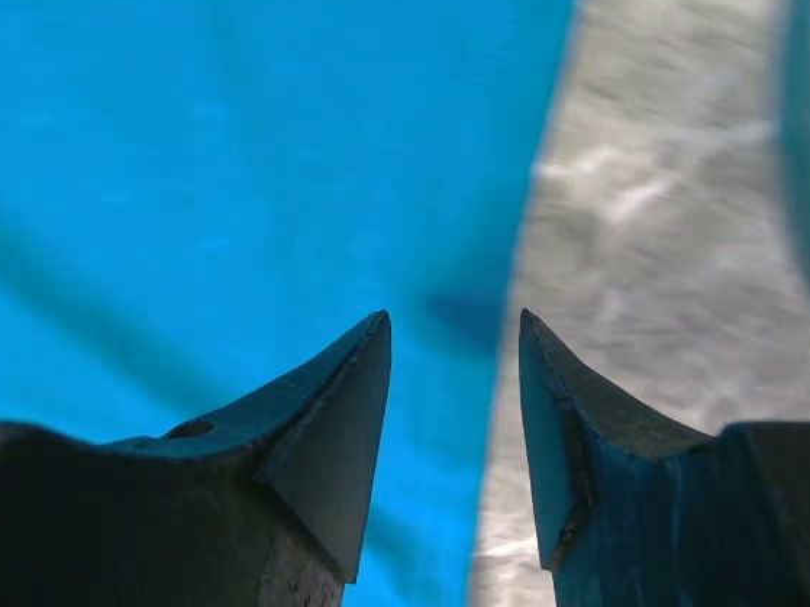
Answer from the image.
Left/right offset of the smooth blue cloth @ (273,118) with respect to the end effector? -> 5 centimetres to the left, roughly.
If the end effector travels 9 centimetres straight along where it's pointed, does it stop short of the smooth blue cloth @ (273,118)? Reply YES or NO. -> NO
